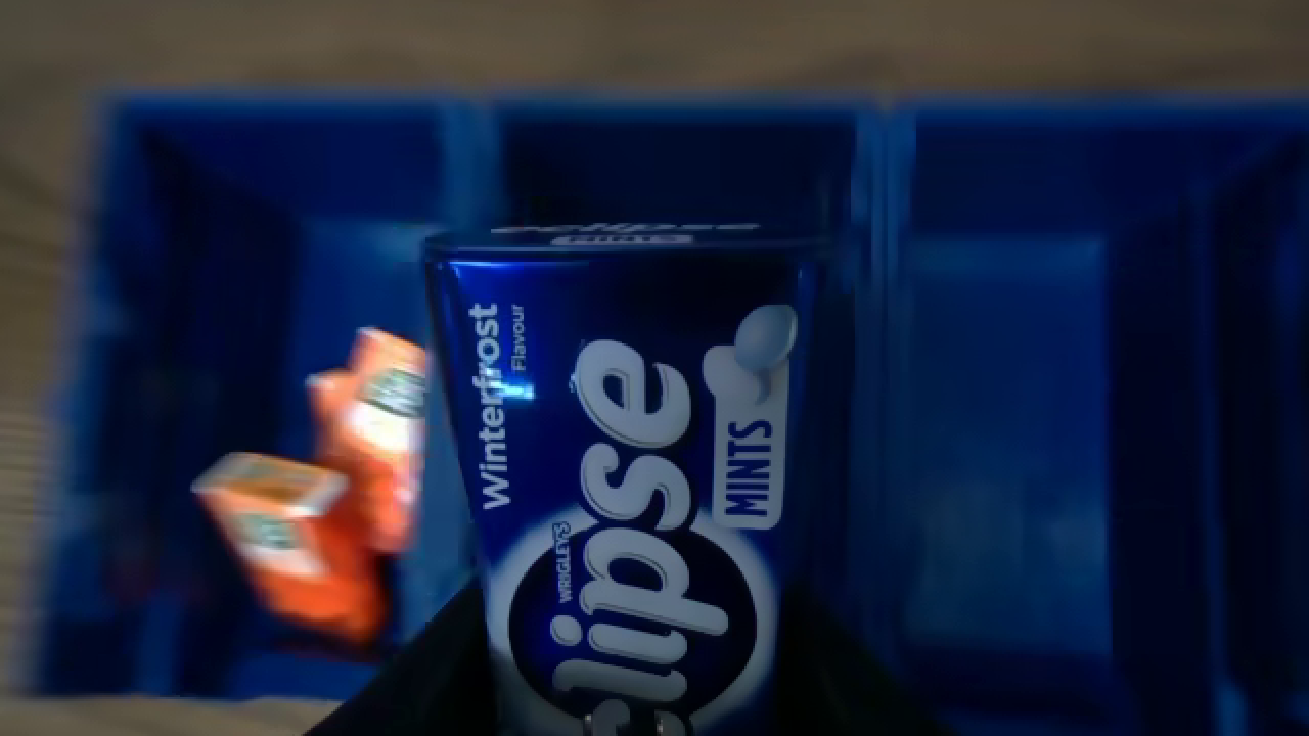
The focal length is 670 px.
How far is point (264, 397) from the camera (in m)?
0.213
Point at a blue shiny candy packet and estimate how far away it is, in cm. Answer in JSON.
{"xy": [624, 330], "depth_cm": 6.7}
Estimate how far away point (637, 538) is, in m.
0.069
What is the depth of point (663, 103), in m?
0.165
